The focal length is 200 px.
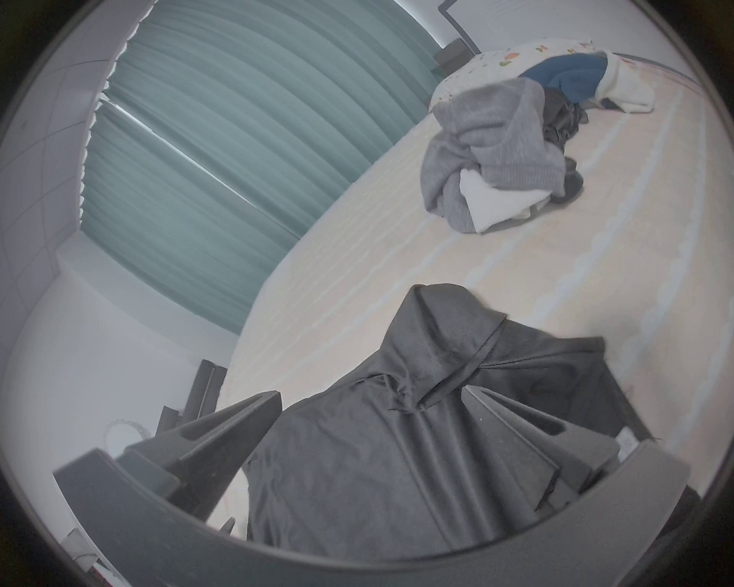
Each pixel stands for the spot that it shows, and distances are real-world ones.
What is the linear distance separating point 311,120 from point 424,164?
1191 mm

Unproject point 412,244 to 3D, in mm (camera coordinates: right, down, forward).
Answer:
(74, -79, 308)

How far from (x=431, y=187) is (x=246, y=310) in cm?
226.4

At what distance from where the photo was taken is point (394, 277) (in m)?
0.30

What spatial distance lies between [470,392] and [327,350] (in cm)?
27.4

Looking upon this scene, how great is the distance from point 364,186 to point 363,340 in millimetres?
715

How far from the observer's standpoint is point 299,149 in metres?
1.09

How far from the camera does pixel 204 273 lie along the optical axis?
160.5cm

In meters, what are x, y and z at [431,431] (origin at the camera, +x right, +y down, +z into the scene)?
(0.053, 0.111, 0.135)

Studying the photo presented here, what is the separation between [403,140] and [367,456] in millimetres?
1117

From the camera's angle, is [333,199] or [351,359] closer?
[351,359]

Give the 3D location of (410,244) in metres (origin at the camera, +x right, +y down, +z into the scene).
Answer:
(0.072, -0.081, 0.314)

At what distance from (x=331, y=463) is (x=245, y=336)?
3.074 feet

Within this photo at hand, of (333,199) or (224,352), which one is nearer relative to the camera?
(333,199)

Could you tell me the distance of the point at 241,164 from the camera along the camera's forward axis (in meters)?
1.08

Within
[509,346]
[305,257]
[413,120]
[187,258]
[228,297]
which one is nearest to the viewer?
[509,346]

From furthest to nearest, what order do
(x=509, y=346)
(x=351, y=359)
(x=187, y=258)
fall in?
(x=187, y=258) > (x=351, y=359) > (x=509, y=346)

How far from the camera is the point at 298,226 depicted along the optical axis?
1.45 metres

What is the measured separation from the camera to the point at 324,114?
955 millimetres

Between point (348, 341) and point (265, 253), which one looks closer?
point (348, 341)

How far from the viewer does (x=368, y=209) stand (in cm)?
55.1

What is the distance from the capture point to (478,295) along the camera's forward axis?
0.18 m

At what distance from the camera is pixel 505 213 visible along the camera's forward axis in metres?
0.17
